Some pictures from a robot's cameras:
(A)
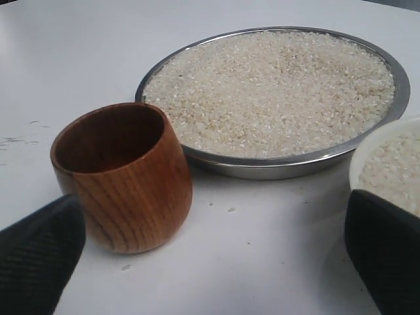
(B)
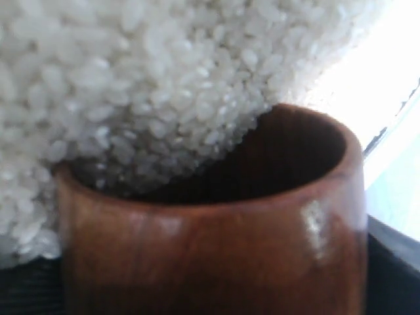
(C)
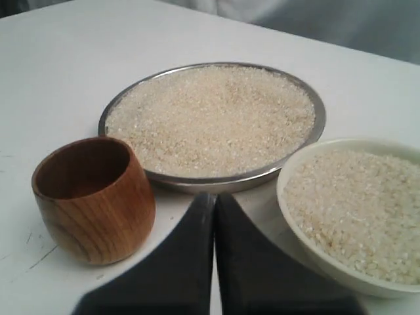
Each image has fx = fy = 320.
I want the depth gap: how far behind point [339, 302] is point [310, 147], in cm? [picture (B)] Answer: Something like 2.5 cm.
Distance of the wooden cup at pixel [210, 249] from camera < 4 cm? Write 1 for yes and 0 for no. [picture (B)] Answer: 0
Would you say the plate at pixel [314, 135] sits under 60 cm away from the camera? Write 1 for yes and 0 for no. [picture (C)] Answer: 1
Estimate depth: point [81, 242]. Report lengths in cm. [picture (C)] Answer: Depth: 20.7 cm.
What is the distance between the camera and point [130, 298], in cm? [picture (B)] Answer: It's about 6.3 cm away.
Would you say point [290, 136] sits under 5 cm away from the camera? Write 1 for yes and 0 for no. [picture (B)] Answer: 0
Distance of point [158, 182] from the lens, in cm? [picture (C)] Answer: The depth is 26.7 cm.
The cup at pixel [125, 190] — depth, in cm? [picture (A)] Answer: Approximately 16.3 cm.
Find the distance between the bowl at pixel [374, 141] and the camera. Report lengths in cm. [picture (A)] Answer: Close to 19.0 cm.
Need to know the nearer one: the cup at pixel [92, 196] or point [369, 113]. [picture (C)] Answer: Going with the cup at pixel [92, 196].
